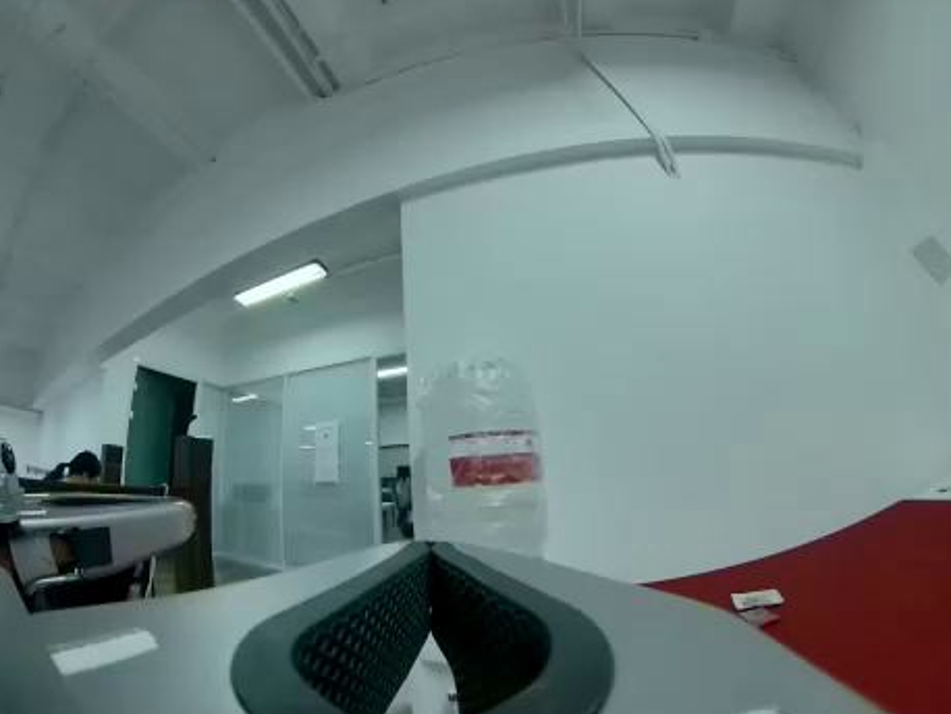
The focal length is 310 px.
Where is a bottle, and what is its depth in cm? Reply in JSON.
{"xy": [484, 495], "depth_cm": 53.6}
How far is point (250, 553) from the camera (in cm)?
312.0
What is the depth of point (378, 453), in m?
3.000
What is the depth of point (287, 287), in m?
2.776
